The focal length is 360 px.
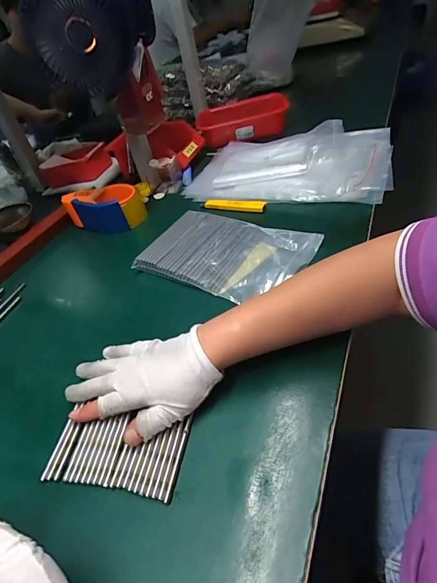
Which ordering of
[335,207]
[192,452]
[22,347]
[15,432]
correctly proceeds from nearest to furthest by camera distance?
[192,452] < [15,432] < [22,347] < [335,207]

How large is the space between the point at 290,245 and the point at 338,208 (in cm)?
12.6

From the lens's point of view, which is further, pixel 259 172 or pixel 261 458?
pixel 259 172

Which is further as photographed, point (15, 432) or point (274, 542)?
point (15, 432)

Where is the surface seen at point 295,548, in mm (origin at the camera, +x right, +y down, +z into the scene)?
(55, 183, 256)

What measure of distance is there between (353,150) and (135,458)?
0.601 metres

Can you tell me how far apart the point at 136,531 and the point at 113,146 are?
2.381 ft

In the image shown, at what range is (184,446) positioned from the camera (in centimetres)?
33.2

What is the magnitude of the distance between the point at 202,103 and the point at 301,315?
0.805 meters

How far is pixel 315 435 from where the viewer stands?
0.315m

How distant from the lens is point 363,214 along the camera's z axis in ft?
1.832

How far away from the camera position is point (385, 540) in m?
0.445

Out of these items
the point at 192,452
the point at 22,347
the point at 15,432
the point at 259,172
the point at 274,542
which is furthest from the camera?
the point at 259,172

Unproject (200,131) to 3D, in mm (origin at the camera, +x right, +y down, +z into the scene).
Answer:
(-43, -374, 840)

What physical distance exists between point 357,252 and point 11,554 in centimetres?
35.3

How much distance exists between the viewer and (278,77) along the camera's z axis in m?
1.077

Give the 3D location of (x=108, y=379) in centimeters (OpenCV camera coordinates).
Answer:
(-11.6, 9.3, 38.0)

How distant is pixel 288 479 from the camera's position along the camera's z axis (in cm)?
29.3

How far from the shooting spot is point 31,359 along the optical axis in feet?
1.510

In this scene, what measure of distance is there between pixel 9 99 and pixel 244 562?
4.508ft

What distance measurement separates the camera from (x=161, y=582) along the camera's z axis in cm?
26.0

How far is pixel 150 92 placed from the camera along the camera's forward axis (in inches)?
24.96

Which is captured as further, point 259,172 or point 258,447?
point 259,172
